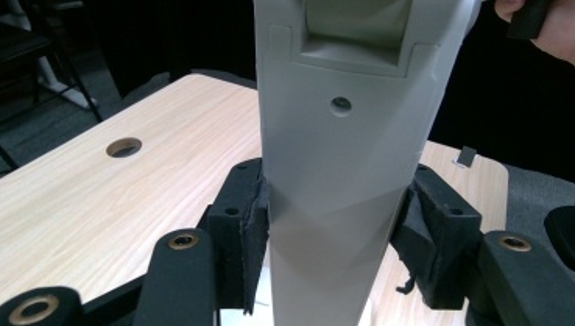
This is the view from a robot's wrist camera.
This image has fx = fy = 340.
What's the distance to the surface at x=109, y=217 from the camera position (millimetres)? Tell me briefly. The surface at x=109, y=217 has a depth from the camera of 403 mm.
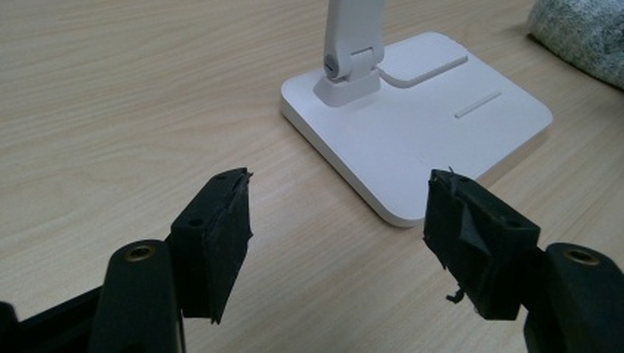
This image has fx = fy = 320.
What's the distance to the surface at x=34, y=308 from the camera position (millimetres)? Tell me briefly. The surface at x=34, y=308 has a depth from the camera of 128 mm.
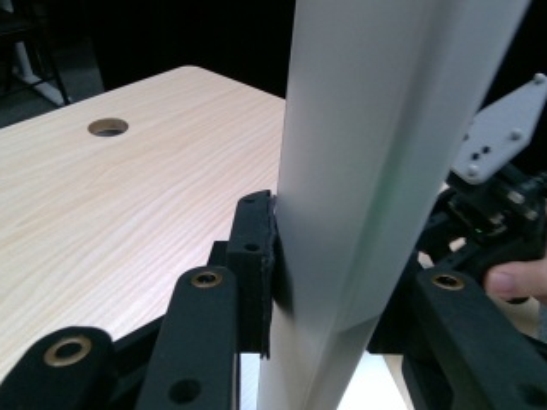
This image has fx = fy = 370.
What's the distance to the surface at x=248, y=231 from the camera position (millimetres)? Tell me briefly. The surface at x=248, y=231 has a depth from the camera of 91 mm.
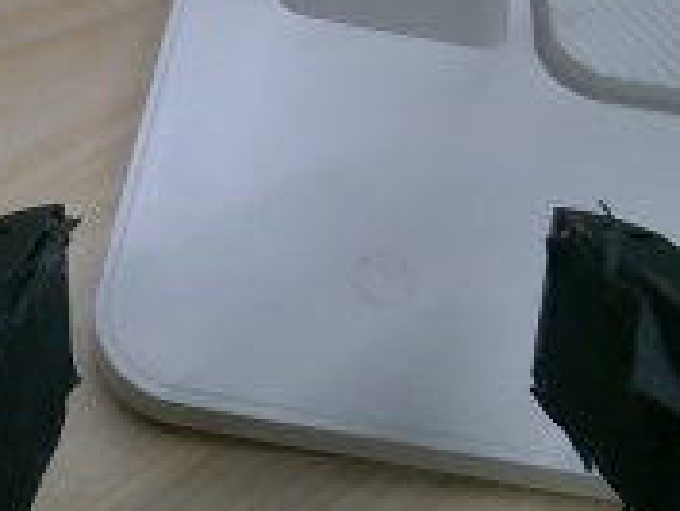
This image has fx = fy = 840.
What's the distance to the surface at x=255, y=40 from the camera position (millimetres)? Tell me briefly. The surface at x=255, y=40 has a depth from the camera of 163 mm.
